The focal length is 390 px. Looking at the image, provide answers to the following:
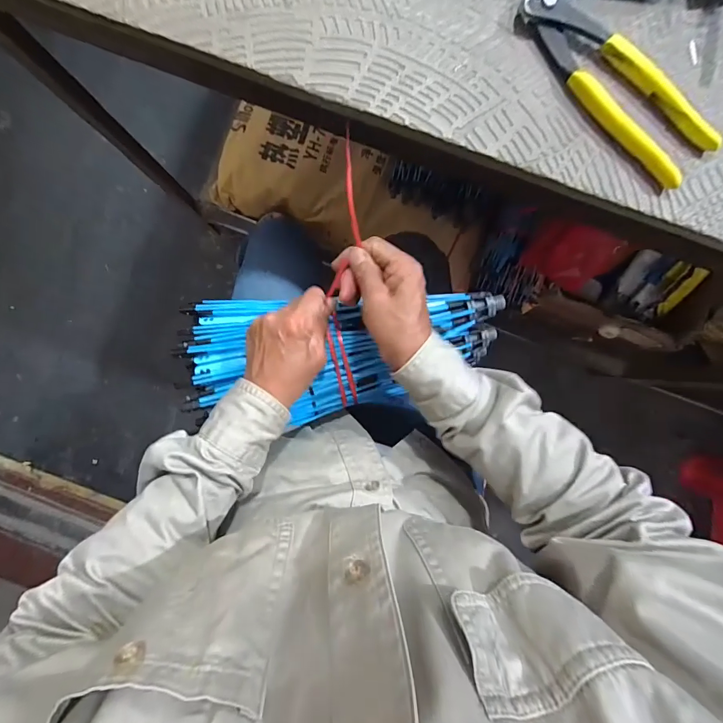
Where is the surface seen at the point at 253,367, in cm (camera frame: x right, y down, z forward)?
(-9.3, 0.4, 32.7)

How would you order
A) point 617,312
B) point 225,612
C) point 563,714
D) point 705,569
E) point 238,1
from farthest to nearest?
point 617,312 > point 238,1 > point 705,569 > point 225,612 > point 563,714

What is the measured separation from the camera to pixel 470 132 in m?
0.278

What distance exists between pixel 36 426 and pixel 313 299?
106.9cm

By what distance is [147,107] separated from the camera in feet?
3.331

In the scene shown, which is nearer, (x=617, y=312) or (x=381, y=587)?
(x=381, y=587)

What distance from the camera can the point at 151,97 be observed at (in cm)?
101.3

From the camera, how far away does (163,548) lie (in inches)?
10.45

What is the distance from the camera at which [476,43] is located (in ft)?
0.910

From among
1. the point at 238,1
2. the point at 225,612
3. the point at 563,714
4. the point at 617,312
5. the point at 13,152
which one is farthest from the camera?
the point at 13,152

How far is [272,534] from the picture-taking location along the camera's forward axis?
0.238 meters

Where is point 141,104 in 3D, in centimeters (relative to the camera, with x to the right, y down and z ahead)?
(-60.0, -70.1, 99.8)

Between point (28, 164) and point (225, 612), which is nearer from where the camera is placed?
point (225, 612)

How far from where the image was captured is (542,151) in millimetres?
281

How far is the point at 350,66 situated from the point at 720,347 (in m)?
1.151

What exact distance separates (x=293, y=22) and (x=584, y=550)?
406mm

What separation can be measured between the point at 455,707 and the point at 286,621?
82 millimetres

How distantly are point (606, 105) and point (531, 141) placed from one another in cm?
5.2

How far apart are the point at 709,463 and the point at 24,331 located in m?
1.838

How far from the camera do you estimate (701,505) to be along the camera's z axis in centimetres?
97.2

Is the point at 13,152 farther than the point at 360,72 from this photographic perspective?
Yes

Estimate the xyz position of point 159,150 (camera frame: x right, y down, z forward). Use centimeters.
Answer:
(-60.1, -62.7, 109.7)

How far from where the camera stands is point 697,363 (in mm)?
1049
